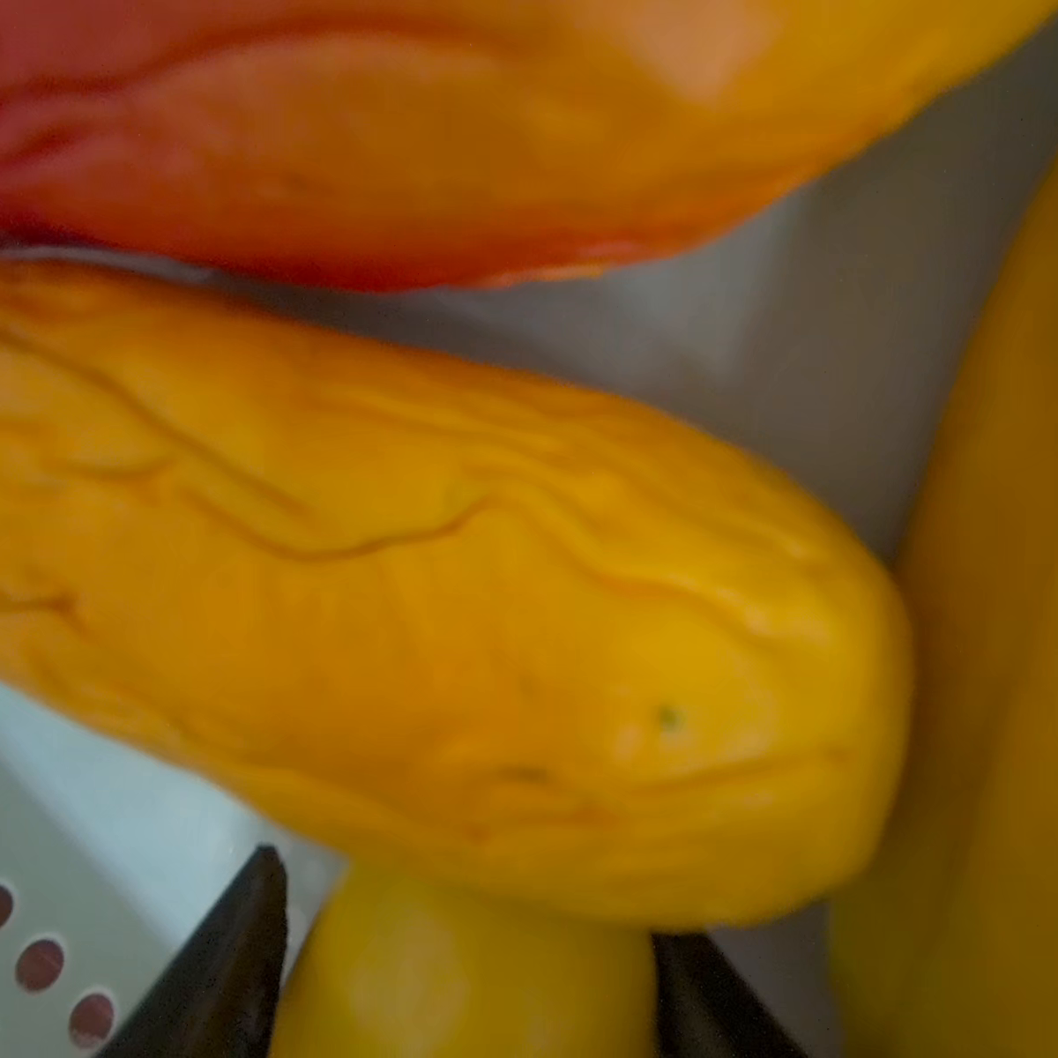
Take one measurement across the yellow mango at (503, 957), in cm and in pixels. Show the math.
True size ≈ 4.0 cm
Edge pixels: (300, 957), (651, 957)
Size in the image = 651 − 300 = 351 px
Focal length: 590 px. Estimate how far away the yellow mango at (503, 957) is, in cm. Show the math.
Distance from the camera = focal length × true size / size in the image = 590 × 4.0 / 351 = 6.7 cm
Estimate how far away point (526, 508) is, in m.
0.05
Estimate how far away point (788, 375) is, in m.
0.07
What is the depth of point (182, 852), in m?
0.12
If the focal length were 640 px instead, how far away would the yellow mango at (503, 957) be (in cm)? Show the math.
Distance from the camera = focal length × true size / size in the image = 640 × 4.0 / 351 = 7.3 cm
